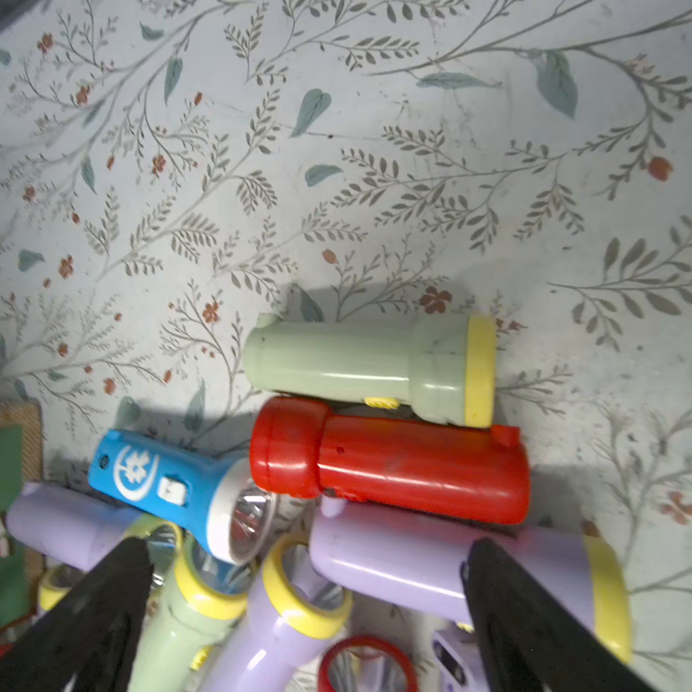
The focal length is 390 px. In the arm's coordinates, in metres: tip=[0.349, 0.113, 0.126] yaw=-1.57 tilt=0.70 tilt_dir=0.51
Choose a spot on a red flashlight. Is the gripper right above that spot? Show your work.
Red flashlight: at (442, 469)
Where the gripper would land: (383, 490)
Offset right in the picture ≈ 0.024 m
Offset up in the picture ≈ 0.010 m
Picture right, in the arm's axes = (cos(yaw), sin(yaw)) = (cos(-1.57), sin(-1.57)) = (0.001, -1.000)
Picture up, in the arm's axes = (-sin(yaw), cos(yaw)) = (1.000, 0.001)
Move = offset right * picture right + offset up * picture up = 0.024 * (0.001, -1.000) + 0.010 * (1.000, 0.001) = (0.010, -0.024) m
New position = tip + move = (0.349, 0.113) + (0.010, -0.024) = (0.359, 0.089) m
Distance to move = sqrt(0.010^2 + (-0.024)^2) = 0.026 m
Lined up (within 0.02 m)? 0.026 >= 0.02, so no
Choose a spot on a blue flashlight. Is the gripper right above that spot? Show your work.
Blue flashlight: at (196, 491)
Where the gripper would land: (383, 490)
Offset right in the picture ≈ -0.093 m
Offset up in the picture ≈ -0.007 m
Picture right, in the arm's axes = (cos(yaw), sin(yaw)) = (cos(-1.57), sin(-1.57)) = (0.001, -1.000)
Picture up, in the arm's axes = (-sin(yaw), cos(yaw)) = (1.000, 0.001)
Move = offset right * picture right + offset up * picture up = -0.093 * (0.001, -1.000) + (-0.007) * (1.000, 0.001) = (-0.007, 0.093) m
New position = tip + move = (0.349, 0.113) + (-0.007, 0.093) = (0.342, 0.206) m
Distance to move = sqrt((-0.007)^2 + 0.093^2) = 0.093 m
Lined up (within 0.02 m)? 0.093 >= 0.02, so no
